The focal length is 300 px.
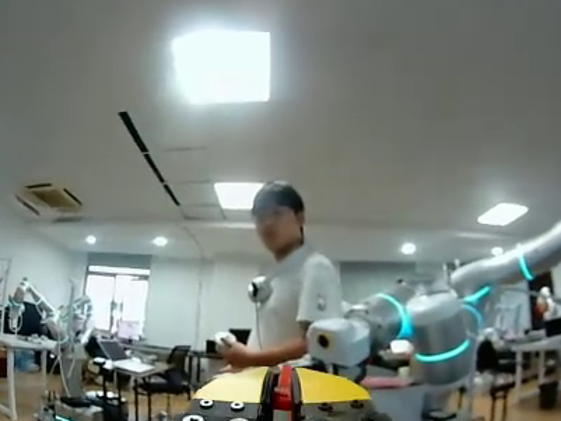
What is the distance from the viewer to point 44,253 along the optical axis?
3962mm

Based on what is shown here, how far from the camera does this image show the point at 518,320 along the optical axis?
3618 millimetres

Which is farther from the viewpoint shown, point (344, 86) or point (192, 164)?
point (192, 164)

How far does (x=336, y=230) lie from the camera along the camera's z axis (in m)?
4.07

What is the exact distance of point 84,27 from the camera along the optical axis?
1.25 meters

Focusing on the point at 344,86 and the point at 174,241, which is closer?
the point at 344,86

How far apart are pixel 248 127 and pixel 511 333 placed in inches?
198.67

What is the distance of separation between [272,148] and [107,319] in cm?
434.1

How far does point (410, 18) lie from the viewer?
132.7cm

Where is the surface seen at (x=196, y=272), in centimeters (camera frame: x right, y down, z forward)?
(-141.2, 101.3, 476.0)

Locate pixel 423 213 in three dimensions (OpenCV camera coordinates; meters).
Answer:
(1.919, 0.004, 3.681)

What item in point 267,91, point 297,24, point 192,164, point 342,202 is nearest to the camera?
point 297,24

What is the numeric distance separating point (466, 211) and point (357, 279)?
2.17 m

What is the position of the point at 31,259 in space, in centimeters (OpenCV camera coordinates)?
(-416.9, 67.2, 360.7)

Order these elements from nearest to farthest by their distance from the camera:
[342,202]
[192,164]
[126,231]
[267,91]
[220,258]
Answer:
[267,91]
[192,164]
[342,202]
[126,231]
[220,258]

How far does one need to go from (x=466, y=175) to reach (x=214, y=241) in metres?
3.56

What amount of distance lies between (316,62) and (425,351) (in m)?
1.76

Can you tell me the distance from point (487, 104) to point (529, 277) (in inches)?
74.28

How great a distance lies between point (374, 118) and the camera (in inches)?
85.01

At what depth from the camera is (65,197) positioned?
3177 mm

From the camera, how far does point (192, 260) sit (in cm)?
483.8

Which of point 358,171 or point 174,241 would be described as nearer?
point 358,171

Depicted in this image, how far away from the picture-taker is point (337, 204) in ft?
11.61
